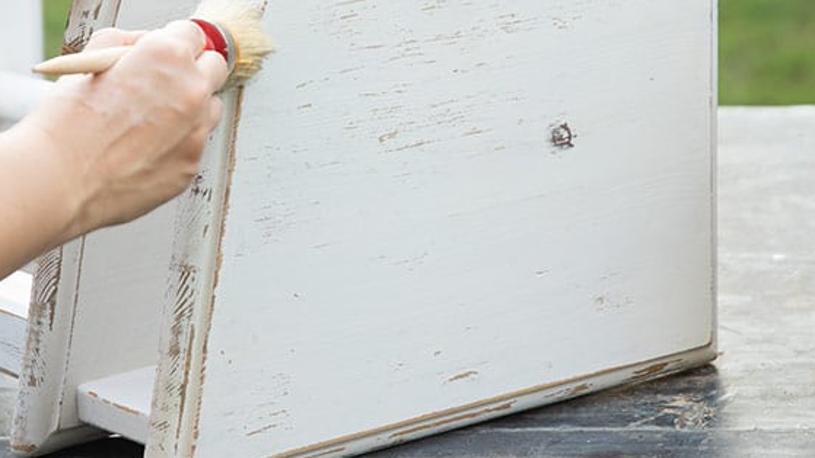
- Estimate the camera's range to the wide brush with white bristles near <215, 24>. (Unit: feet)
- 5.0 feet
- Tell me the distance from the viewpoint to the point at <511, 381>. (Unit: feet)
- 5.6 feet
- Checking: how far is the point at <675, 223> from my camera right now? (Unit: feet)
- 5.8 feet
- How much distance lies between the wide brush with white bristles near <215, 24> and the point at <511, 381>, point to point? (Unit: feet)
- 1.0 feet
